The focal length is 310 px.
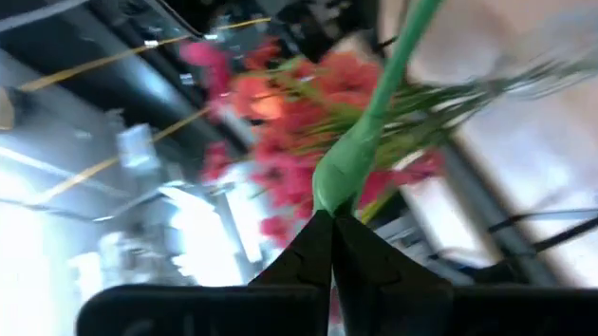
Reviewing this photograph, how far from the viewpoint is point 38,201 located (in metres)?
2.479

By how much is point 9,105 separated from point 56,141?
0.419 meters

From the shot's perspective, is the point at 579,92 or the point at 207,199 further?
the point at 207,199

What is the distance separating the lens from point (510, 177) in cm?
50.4

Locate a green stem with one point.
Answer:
(377,102)

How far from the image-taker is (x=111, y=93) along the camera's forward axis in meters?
3.377

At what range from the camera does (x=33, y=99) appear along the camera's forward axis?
9.321 ft

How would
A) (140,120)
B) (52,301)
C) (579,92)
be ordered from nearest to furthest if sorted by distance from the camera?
(579,92)
(52,301)
(140,120)

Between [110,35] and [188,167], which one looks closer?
[110,35]

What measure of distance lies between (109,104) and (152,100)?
1.450ft

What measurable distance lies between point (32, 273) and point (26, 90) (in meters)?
1.686

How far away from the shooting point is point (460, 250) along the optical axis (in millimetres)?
435

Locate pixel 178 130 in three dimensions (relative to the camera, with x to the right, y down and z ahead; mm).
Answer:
(-1524, -476, 3923)

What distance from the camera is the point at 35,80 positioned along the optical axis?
9.712 feet

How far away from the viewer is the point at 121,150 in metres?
3.414

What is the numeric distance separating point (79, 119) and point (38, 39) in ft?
2.492

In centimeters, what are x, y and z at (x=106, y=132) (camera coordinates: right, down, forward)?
(-210.8, -39.1, 338.1)

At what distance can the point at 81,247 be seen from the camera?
2.595 metres
